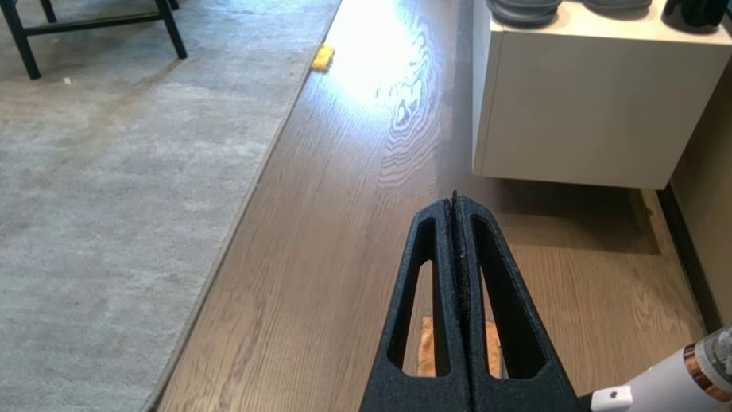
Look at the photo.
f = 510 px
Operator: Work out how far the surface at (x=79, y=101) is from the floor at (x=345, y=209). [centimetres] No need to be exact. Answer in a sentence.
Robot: The surface at (x=79, y=101) and the floor at (x=345, y=209) sit about 84 cm from each other.
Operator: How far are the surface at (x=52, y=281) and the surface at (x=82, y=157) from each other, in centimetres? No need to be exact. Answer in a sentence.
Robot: The real-world distance between the surface at (x=52, y=281) and the surface at (x=82, y=157) is approximately 38 cm.
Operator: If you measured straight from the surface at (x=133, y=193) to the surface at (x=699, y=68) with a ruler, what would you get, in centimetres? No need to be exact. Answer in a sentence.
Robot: The actual distance between the surface at (x=133, y=193) and the surface at (x=699, y=68) is close to 112 cm.
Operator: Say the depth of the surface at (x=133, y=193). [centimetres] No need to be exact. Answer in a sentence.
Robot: The camera sees the surface at (x=133, y=193) at a depth of 115 cm.
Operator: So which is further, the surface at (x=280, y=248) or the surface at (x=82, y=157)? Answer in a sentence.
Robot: Between the surface at (x=280, y=248) and the surface at (x=82, y=157), the greater distance from the camera belongs to the surface at (x=82, y=157).
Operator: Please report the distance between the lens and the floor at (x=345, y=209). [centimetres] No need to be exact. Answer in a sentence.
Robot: Looking through the camera, the floor at (x=345, y=209) is about 110 cm away.
